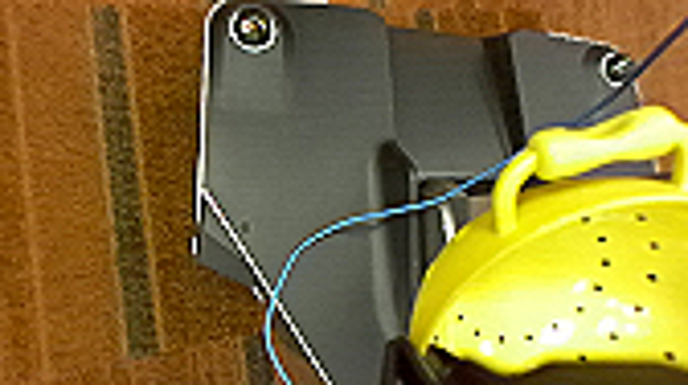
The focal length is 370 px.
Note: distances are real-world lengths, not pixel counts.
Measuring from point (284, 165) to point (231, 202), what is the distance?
0.244 ft

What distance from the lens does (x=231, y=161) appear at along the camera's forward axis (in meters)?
0.400

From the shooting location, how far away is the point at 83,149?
64.4 cm

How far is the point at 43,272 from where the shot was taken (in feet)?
2.034

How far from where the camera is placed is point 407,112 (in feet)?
1.616

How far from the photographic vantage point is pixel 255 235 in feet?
1.263

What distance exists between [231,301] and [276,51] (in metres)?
0.460

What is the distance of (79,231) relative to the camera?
2.084ft

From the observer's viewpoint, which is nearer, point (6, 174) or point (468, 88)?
point (468, 88)

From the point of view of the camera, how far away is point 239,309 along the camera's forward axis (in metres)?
0.684

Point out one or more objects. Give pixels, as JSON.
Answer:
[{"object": "yellow-green bowl", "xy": [559, 292]}, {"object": "thin blue cable", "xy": [337, 227]}]

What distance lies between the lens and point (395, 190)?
16.45 inches

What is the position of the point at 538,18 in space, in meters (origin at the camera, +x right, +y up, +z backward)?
(0.477, 0.428, -0.910)

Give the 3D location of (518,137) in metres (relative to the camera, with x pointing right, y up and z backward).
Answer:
(0.245, 0.078, -0.523)

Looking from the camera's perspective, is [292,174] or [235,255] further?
[292,174]

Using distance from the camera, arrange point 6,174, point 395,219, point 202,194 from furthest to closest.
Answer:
point 6,174
point 395,219
point 202,194

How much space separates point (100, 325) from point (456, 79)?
706 mm

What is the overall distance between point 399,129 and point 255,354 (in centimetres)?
49.3
